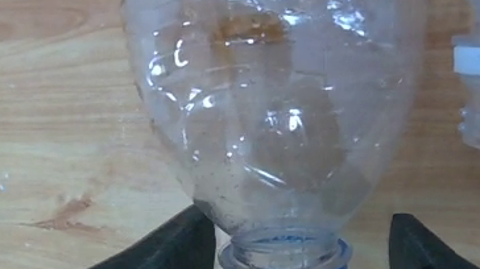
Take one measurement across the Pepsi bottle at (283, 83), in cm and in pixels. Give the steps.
Real size ≈ 5.7 cm
Edge pixels: (138, 86), (416, 81)
Size in the image = √((416 - 138)² + (86 - 81)²) = 278 px
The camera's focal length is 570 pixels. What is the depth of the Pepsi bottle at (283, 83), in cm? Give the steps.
Distance = focal length · real size / size in the image = 570 · 5.7 / 278 = 11.7 cm
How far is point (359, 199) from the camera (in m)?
0.123
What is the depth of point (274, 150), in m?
0.111
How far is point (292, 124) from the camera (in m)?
0.110
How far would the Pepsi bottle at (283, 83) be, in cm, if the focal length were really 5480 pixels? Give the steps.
Distance = focal length · real size / size in the image = 5480 · 5.7 / 278 = 112.4 cm
